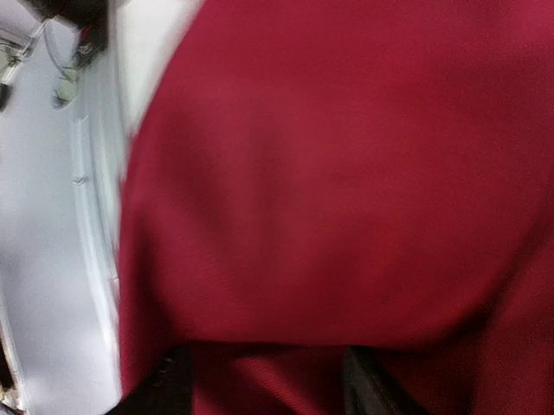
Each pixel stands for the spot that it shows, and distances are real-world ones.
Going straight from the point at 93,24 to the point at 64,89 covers 10.9 cm.
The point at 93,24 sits 33.3 cm from the camera.
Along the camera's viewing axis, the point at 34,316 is 36.2 cm out.
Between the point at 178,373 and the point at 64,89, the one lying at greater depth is the point at 64,89.
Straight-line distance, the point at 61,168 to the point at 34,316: 25.5 cm.
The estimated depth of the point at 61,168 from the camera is 34.0 cm.
